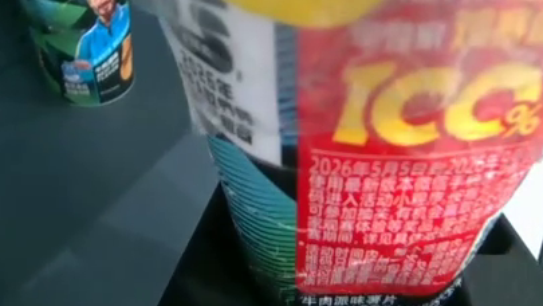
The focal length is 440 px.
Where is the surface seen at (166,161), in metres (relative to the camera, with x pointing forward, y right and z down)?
(0.317, -0.073, 0.006)

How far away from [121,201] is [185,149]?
6.3 centimetres

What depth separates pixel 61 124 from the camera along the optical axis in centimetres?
31.2

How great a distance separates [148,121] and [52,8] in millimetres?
109

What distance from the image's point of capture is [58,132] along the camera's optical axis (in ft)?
1.01

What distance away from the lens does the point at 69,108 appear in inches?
12.65

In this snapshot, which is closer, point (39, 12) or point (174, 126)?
point (39, 12)

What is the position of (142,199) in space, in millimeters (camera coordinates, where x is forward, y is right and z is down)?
(293, -83, 30)

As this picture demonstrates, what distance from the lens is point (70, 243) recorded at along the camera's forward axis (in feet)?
0.87

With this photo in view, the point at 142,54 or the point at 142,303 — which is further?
the point at 142,54

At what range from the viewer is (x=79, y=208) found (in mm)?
279

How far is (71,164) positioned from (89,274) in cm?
7.8

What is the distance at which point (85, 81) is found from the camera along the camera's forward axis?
0.30 m

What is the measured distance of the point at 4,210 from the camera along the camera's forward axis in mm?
267

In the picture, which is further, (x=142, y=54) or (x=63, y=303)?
(x=142, y=54)

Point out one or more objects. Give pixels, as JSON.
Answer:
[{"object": "held can", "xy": [414, 164]}]

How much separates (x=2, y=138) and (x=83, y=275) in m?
0.11

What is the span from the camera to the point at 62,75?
29.3 centimetres
